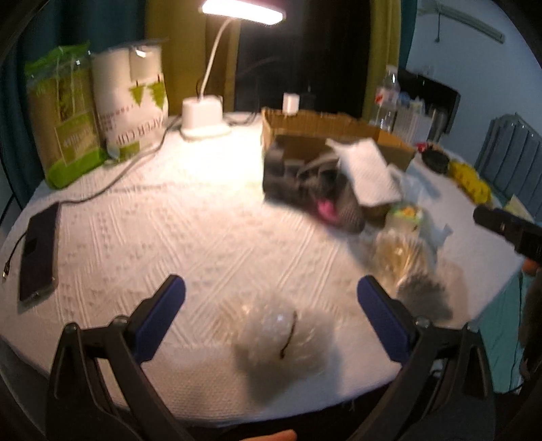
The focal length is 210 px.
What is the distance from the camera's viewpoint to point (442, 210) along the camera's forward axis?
0.286 meters

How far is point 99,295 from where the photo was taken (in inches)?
5.29

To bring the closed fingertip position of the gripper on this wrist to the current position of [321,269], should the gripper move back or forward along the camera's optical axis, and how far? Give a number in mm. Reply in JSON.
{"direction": "forward", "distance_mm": 58}

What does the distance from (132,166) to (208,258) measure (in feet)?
0.798

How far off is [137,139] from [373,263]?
41.8cm

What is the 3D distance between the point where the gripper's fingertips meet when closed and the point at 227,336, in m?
0.060

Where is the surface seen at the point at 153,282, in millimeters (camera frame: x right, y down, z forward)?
(-102, 56, 157)

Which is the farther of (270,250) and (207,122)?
(207,122)

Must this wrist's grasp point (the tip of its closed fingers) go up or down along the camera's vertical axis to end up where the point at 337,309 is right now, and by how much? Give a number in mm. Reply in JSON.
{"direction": "down", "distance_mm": 42}

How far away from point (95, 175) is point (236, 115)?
1.262ft

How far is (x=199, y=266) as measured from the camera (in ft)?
0.583

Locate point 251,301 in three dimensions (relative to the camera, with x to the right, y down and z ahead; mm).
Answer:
(-14, 66, 160)

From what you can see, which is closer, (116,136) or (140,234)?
(140,234)

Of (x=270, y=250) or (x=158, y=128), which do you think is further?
(x=158, y=128)

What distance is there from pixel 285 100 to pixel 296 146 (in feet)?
0.843

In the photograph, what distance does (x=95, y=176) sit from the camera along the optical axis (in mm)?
265

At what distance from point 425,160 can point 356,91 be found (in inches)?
30.79

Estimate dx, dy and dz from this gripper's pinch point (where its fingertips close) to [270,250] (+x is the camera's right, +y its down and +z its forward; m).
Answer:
(0.002, -0.005, 0.070)

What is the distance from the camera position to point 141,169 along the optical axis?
0.288 metres

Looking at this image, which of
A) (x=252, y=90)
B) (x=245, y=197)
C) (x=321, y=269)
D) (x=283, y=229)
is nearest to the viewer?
(x=321, y=269)

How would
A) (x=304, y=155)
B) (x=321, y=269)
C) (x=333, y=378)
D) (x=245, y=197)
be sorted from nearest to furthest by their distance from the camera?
(x=333, y=378), (x=321, y=269), (x=245, y=197), (x=304, y=155)

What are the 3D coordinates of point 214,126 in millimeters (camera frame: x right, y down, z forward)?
(-121, -207, 420)

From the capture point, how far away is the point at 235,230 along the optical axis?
21.5 cm

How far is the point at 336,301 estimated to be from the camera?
0.164m

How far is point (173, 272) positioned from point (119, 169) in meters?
0.246

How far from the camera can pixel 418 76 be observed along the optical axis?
121.8cm

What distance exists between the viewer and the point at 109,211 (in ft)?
0.695
